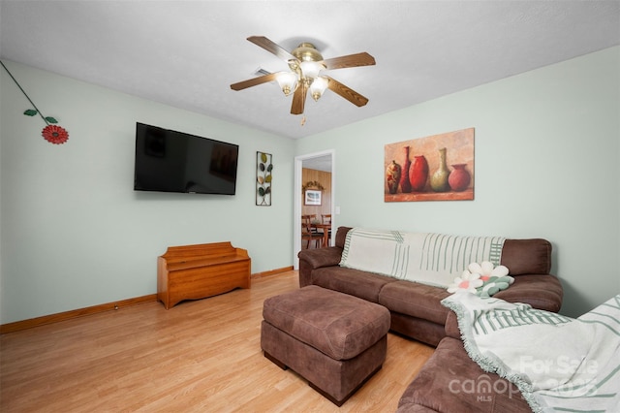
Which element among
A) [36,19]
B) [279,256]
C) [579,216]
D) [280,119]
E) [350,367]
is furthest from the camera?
[279,256]

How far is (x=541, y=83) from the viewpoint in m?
2.23

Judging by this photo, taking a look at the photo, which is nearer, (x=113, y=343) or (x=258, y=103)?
(x=113, y=343)

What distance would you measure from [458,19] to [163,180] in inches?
124

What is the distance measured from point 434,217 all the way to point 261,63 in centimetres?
241

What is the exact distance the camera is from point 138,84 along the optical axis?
103 inches

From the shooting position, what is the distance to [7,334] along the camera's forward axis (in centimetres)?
220

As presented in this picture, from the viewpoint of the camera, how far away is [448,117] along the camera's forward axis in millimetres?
2781

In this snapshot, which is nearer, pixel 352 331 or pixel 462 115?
pixel 352 331

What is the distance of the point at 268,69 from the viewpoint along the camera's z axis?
2275 millimetres

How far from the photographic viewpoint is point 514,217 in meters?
2.37

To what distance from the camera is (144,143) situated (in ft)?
9.15

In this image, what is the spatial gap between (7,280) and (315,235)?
469 centimetres

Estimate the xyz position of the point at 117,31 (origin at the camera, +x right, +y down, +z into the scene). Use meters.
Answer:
(-1.38, -1.26, 1.81)

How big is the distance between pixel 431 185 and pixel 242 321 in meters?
2.52

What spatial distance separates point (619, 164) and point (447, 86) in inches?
58.1

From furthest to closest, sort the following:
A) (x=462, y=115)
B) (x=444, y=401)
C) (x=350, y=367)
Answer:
(x=462, y=115)
(x=350, y=367)
(x=444, y=401)

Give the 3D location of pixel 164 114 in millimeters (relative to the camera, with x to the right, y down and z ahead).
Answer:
(-1814, -1139, 3121)

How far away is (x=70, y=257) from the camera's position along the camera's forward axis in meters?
2.52

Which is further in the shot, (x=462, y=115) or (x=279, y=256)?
(x=279, y=256)

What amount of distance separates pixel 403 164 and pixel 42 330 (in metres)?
4.06

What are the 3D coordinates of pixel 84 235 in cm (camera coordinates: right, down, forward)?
(-233, 30, 260)

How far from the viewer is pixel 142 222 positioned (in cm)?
298
